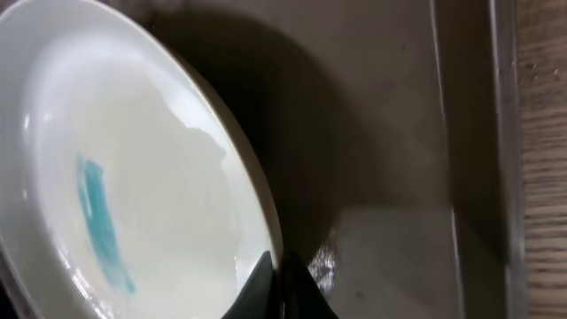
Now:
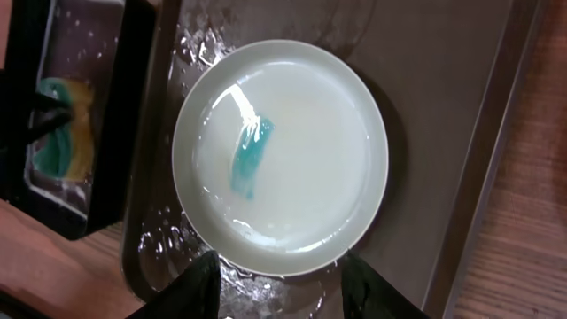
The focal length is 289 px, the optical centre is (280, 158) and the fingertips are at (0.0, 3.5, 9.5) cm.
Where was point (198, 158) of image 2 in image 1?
[64, 253]
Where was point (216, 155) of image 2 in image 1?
[70, 241]
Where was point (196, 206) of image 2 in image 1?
out of view
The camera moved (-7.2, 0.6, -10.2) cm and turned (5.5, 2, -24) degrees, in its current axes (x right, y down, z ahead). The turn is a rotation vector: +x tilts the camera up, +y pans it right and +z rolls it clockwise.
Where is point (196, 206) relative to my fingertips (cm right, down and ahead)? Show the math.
In image 1: out of view, so can't triangulate
Depth ≈ 26.4 cm
Right of the camera ≈ -7.8 cm
Down from the camera ≈ 4.5 cm
From the fingertips = (right, down, depth) − fingertips = (-7.8, 4.5, 26.4) − (0.0, 3.5, 9.5) = (-7.8, 1.0, 16.9) cm
Would closing now pinch that exact spot? no
